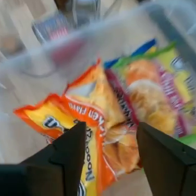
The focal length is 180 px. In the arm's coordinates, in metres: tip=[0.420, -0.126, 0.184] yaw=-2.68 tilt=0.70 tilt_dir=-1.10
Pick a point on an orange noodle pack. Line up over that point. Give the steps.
Orange noodle pack: at (49, 122)
Where the gripper would land: (107, 139)
Error right in the picture ≈ -0.054 m
Error up in the picture ≈ 0.016 m
Picture right, in the arm's axes = (cos(yaw), sin(yaw)) = (cos(-2.68), sin(-2.68)) = (-0.895, -0.445)
Picture up, in the arm's axes = (-sin(yaw), cos(yaw)) = (0.445, -0.895)
Move = error right · picture right + error up · picture up = -0.054 · (-0.895, -0.445) + 0.016 · (0.445, -0.895) = (0.055, 0.010) m
Target = tip + move = (0.420, -0.126) + (0.055, 0.010) = (0.475, -0.116) m
Distance to move = √(0.055² + 0.010²) = 0.056 m
Lined up to begin with (within 0.02 m)? 0.056 ≥ 0.02, so no
